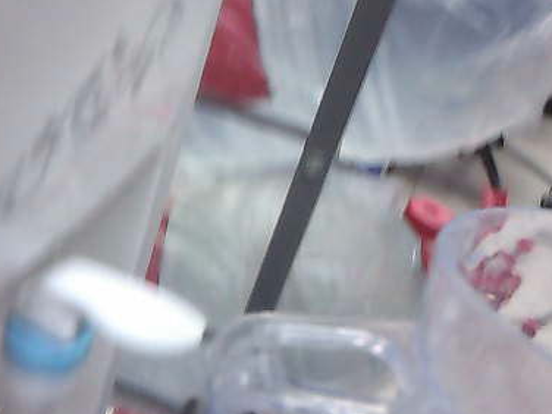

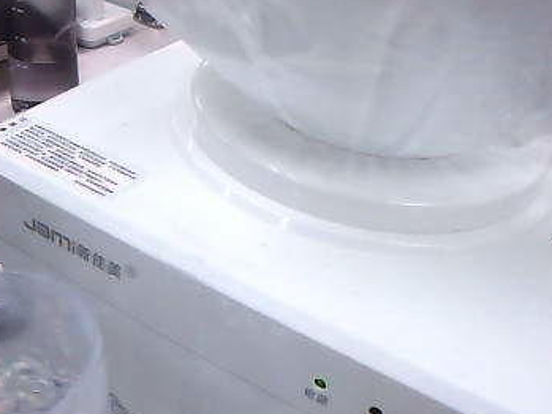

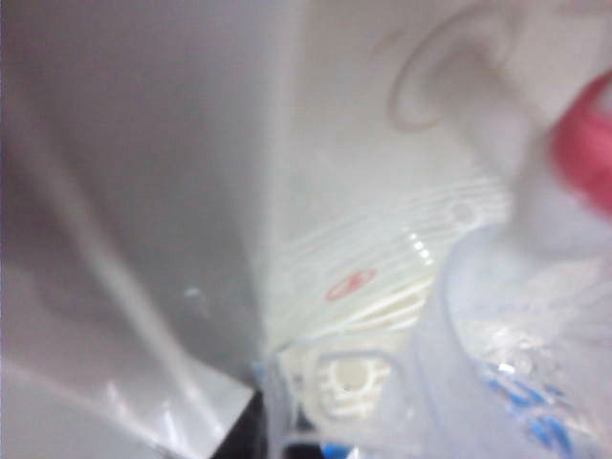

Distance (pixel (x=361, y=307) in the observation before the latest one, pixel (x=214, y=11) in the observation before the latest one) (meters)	0.13
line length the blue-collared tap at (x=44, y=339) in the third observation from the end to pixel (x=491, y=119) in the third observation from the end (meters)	0.33
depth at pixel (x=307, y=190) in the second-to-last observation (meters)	0.32
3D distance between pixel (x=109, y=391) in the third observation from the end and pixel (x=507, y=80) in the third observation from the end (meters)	0.29
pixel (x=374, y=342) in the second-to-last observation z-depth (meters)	0.27
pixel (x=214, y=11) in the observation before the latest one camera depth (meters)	0.27
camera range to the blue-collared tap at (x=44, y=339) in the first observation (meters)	0.19
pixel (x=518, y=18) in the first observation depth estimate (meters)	0.38
